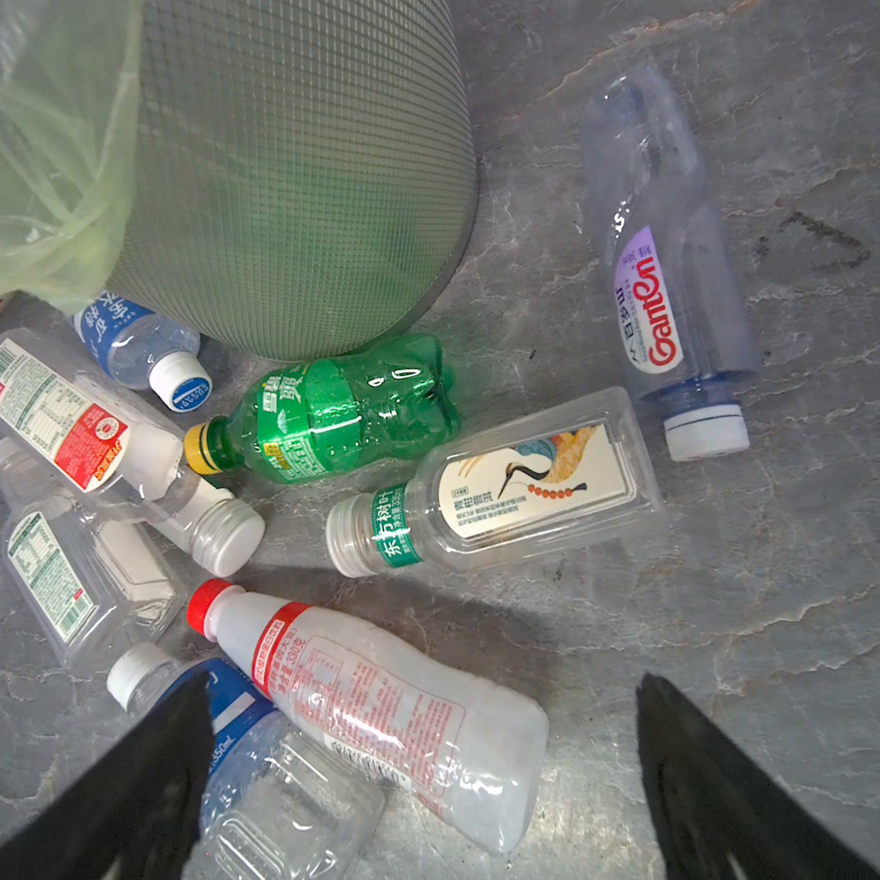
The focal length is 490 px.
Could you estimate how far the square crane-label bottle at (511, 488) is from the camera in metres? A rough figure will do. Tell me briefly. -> Somewhere near 0.21 m.
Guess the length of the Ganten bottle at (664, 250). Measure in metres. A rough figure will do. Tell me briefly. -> 0.18 m end to end.
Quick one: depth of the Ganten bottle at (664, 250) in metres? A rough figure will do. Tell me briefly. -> About 0.22 m from the camera.
